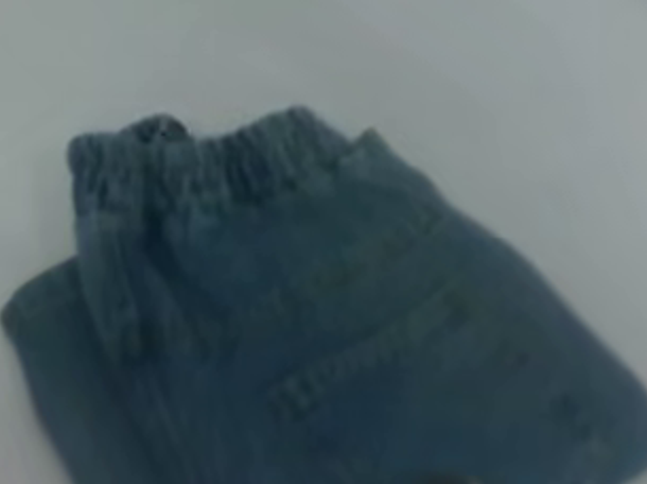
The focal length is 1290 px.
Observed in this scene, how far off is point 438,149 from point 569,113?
0.08m

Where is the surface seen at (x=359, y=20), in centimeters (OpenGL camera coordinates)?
(2.1, 12.9, -74.9)

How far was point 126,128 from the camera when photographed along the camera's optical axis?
0.68 m

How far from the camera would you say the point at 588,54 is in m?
0.76

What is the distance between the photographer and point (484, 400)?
0.63 metres

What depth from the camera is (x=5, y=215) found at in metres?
0.66

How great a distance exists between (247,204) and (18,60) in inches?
6.20

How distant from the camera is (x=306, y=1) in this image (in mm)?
751

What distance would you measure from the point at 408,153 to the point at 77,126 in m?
0.18

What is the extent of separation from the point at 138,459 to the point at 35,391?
0.06 metres

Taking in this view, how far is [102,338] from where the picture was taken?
2.017 ft

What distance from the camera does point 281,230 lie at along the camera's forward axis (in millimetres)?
663

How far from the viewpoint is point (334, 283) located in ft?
2.13

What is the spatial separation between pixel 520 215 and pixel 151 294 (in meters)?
0.20

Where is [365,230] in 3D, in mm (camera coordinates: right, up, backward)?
(22, 6, -665)

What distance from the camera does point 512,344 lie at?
644 millimetres

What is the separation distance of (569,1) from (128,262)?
1.055 feet

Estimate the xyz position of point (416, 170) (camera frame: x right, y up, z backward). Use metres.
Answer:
(0.050, 0.038, -0.694)
